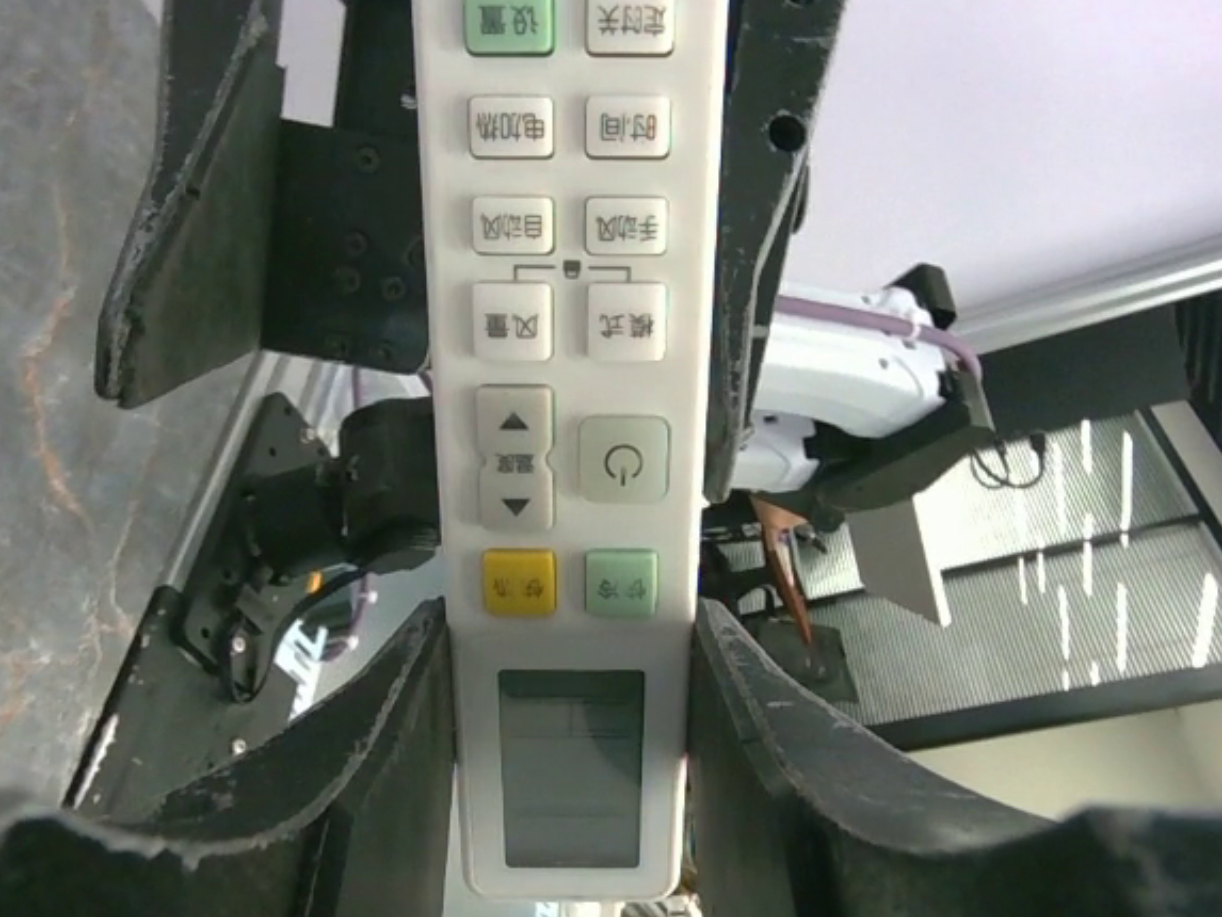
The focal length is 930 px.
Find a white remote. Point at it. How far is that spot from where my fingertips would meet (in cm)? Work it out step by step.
Where the fingertips would meet: pixel (572, 609), depth ≈ 14.9 cm
White remote: pixel (572, 69), depth ≈ 11.0 cm
Forward = object depth - fingertip depth = 11.0 - 14.9 = -3.9 cm
Right of the fingertips ≈ 0.1 cm
Down from the fingertips ≈ -6.9 cm
Distance = sqrt(forward^2 + right^2 + down^2) = sqrt((-3.9)^2 + 0.1^2 + (-6.9)^2) = 7.9 cm
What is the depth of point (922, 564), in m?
1.076
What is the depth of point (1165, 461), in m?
4.271
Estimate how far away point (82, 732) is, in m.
0.409
